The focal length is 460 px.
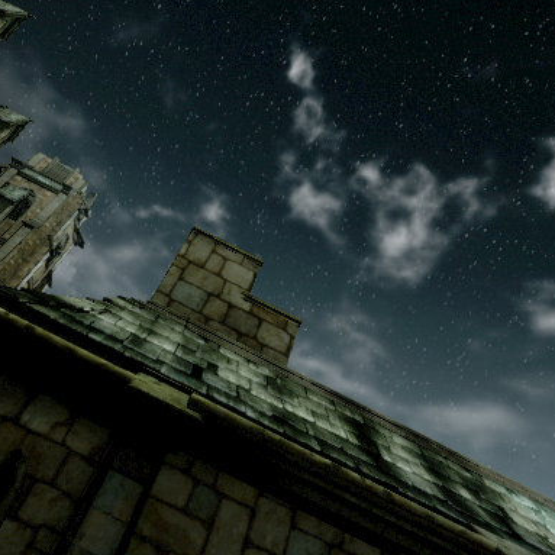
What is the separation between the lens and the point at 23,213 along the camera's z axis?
102 ft

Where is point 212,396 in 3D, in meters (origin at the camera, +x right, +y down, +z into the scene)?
(-0.69, 1.20, 4.67)

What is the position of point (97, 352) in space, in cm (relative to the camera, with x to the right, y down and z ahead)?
(-181, 75, 446)

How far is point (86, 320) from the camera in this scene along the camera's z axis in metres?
4.85

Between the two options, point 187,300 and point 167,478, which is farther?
point 187,300

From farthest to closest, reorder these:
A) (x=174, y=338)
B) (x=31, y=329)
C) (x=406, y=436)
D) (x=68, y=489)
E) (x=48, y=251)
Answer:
(x=48, y=251), (x=406, y=436), (x=174, y=338), (x=31, y=329), (x=68, y=489)

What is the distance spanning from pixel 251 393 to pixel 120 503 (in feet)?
6.72

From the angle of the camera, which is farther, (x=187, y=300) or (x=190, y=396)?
(x=187, y=300)

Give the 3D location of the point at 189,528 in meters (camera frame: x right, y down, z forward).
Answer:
(-0.75, 2.06, 3.81)

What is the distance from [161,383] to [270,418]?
1.24 meters

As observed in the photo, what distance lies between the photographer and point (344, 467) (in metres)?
4.82

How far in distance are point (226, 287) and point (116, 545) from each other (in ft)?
14.0

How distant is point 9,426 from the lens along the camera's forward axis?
3753 millimetres

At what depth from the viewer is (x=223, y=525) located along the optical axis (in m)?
3.94

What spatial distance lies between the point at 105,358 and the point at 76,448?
886 mm

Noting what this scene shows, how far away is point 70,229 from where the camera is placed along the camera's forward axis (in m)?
35.1

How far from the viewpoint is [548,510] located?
691 centimetres

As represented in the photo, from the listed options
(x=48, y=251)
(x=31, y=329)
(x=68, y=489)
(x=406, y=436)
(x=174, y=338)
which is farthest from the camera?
(x=48, y=251)

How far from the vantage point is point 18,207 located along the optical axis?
28256 mm

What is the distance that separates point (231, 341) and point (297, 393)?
4.03ft

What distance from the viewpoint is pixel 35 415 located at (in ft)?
12.8

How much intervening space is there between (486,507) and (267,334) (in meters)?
3.47

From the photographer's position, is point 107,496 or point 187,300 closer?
point 107,496
